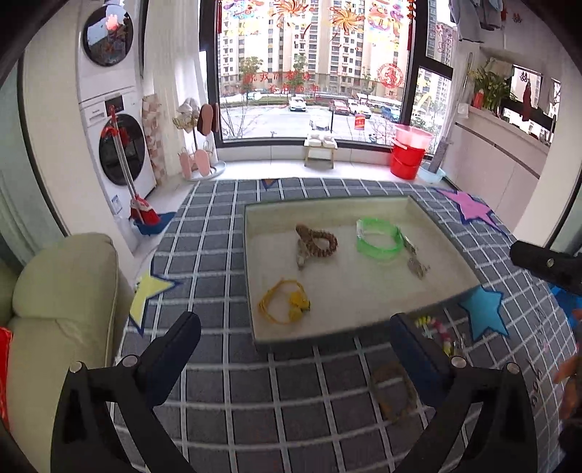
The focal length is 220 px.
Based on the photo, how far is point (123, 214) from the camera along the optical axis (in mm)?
1138

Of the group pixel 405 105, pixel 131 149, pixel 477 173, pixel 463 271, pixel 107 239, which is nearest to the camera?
pixel 463 271

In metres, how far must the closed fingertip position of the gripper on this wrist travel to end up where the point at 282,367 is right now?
0.087

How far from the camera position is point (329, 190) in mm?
408

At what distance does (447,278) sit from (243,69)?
2030 millimetres

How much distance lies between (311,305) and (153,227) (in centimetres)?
122.1

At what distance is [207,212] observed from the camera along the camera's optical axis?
0.349 m

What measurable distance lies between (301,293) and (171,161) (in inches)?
73.73

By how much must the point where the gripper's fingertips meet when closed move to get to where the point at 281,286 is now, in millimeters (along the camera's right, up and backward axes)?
(-13, -7, -113)

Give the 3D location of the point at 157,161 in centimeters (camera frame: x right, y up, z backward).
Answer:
(-109.2, 69.8, -146.6)

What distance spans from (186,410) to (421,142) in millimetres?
2103

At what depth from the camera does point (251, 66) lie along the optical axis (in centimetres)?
140.0

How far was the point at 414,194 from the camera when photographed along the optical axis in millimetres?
427

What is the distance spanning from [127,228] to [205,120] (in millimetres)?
929

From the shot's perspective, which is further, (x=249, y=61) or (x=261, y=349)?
(x=249, y=61)

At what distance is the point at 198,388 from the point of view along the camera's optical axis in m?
0.159

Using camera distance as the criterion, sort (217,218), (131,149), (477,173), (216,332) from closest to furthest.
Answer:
(216,332), (217,218), (131,149), (477,173)

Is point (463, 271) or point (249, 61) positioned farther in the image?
point (249, 61)

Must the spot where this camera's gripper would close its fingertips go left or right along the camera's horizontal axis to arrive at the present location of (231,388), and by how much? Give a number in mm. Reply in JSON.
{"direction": "left", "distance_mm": 53}

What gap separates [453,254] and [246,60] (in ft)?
6.594

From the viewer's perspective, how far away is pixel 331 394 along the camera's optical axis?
16.2 centimetres

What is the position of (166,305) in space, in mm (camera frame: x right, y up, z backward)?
(-144, -64, -220)

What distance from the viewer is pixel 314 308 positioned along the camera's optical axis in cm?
22.4

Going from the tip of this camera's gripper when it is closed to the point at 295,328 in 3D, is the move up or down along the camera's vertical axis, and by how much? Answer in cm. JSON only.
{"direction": "down", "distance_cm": 4.2}

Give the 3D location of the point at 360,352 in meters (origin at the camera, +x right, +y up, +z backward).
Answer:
(0.064, -0.099, -0.191)

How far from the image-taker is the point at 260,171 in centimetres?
174.0

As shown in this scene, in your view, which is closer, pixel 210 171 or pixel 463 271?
pixel 463 271
